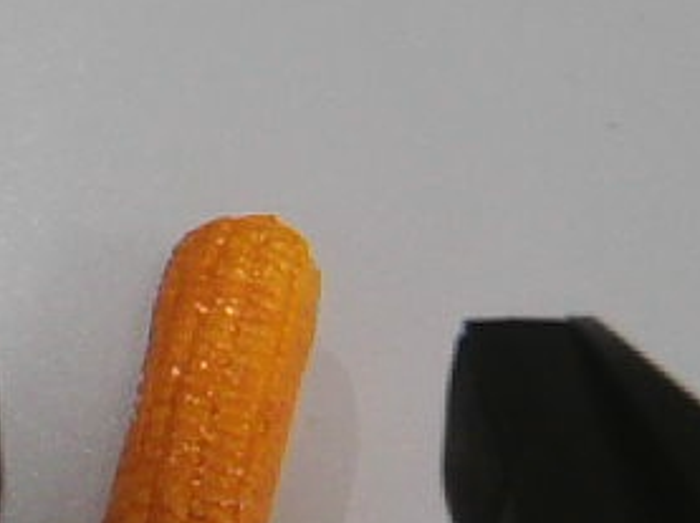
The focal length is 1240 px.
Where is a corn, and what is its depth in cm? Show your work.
Pixel: (236, 309)
Opposite edges: (124, 451), (274, 485)
Span in the image = √((274 − 124)² + (485 − 451)²) = 154 px
Actual span ≈ 3.8 cm
Depth = focal length × actual span / span in the image = 1240 × 3.8 / 154 = 30.6 cm
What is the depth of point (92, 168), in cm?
41.1
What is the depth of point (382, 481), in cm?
34.1
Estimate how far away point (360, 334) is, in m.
0.370
